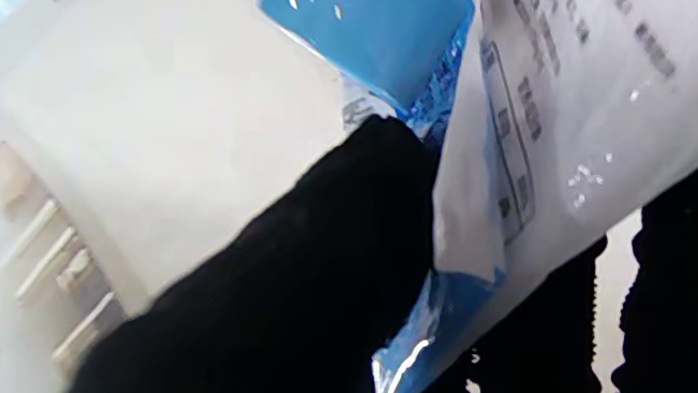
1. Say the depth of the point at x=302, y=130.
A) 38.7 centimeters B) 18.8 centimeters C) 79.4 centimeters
C
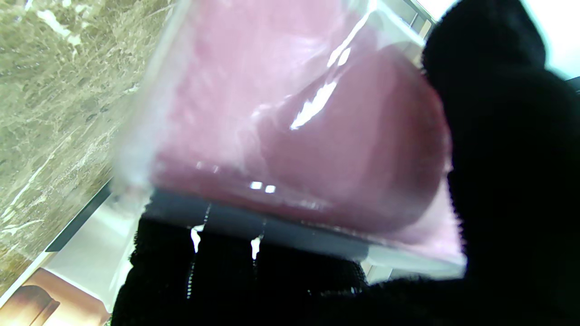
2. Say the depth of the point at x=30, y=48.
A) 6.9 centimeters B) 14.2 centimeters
B
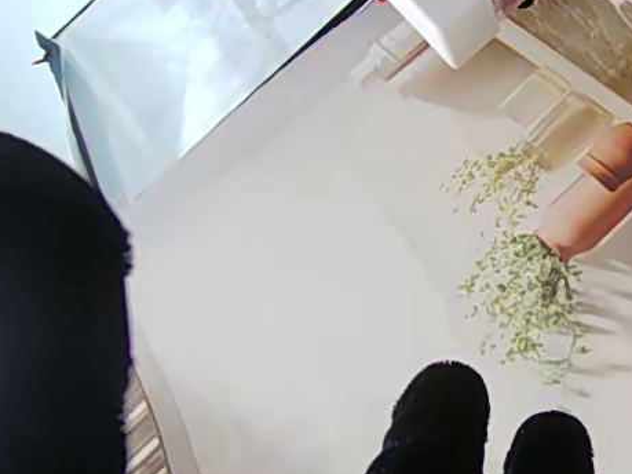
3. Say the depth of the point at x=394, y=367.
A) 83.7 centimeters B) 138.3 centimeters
A
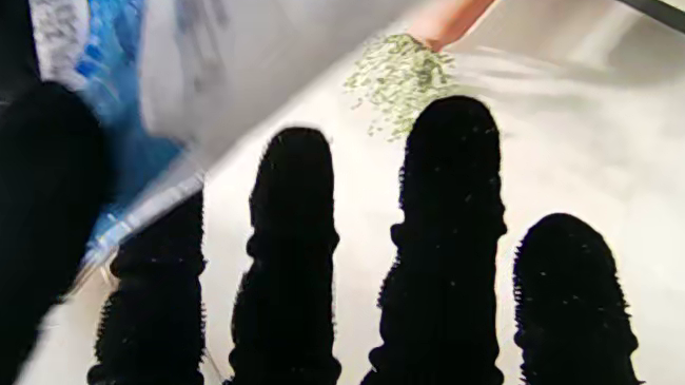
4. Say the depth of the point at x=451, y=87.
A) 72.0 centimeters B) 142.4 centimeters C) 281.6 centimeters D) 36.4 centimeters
A
